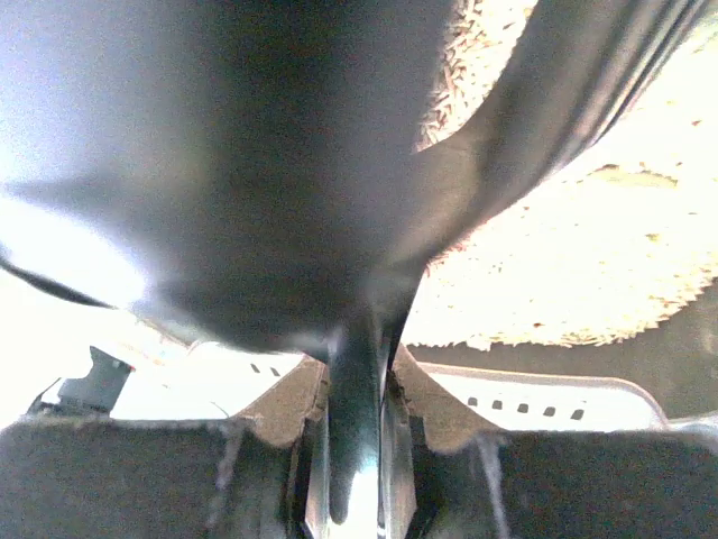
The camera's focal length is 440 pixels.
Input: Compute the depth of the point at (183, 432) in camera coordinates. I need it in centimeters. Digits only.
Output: 3.3
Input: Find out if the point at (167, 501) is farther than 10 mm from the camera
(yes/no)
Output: yes
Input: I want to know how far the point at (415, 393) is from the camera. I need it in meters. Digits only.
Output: 0.089
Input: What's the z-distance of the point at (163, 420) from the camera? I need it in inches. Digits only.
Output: 1.3
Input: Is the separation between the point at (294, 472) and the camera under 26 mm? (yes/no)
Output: no
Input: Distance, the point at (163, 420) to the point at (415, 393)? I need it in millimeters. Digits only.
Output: 63
